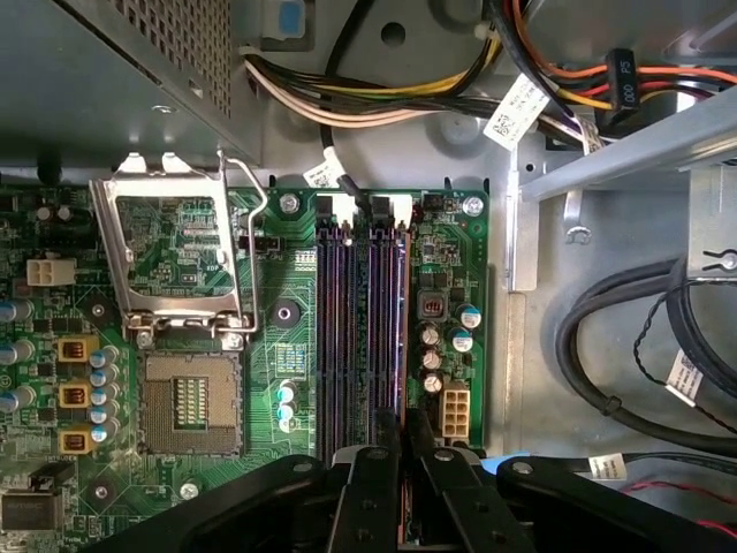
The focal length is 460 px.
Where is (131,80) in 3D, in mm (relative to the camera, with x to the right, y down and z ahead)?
(-49, -42, 93)

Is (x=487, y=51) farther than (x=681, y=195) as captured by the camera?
No

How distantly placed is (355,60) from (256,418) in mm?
152

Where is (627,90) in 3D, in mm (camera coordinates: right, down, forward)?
(87, -64, 152)

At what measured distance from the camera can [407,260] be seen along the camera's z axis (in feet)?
0.56

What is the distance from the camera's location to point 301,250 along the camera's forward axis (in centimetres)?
18.0

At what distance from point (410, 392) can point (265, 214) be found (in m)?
0.09

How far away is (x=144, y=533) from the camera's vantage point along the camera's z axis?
7.6 cm

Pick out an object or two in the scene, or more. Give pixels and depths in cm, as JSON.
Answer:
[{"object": "open CPU socket", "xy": [190, 396], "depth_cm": 18.2}, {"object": "ram", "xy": [400, 378], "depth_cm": 17.0}]

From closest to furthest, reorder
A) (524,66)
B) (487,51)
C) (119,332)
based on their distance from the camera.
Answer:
(524,66), (487,51), (119,332)

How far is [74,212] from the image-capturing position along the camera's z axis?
17.5 cm

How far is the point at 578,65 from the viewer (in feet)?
0.55

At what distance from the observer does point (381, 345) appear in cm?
17.1

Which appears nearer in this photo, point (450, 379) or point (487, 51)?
point (487, 51)

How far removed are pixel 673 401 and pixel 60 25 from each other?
0.24m

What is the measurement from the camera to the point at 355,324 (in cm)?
17.7

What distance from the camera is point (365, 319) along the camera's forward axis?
0.576ft

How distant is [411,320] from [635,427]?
3.98 inches
